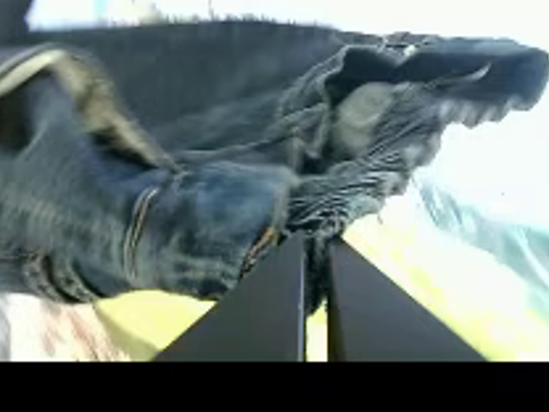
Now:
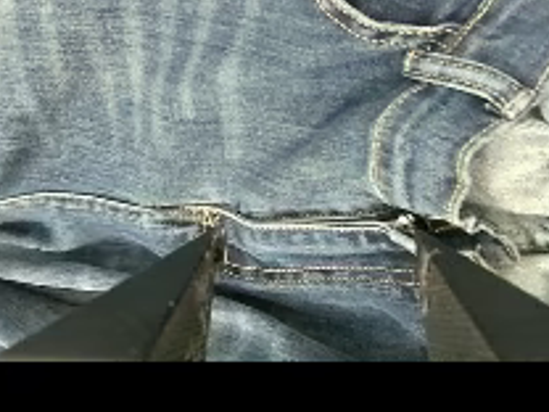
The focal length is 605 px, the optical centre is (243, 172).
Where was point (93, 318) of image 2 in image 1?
on the gripper
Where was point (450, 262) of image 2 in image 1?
on the gripper
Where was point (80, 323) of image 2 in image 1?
on the gripper
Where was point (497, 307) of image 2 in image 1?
on the gripper
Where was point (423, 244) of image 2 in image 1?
on the gripper
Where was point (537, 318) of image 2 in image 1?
on the gripper
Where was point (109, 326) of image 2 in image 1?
on the gripper
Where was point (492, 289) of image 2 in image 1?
on the gripper
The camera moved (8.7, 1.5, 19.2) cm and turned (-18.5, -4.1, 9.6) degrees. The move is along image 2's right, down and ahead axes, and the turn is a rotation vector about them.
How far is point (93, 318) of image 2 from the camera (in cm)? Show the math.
Match in image 1: it moves with the camera, so can't triangulate
Depth ≈ 11.3 cm
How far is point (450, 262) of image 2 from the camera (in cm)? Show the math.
Match in image 1: it moves with the camera, so can't triangulate
Depth ≈ 14.1 cm
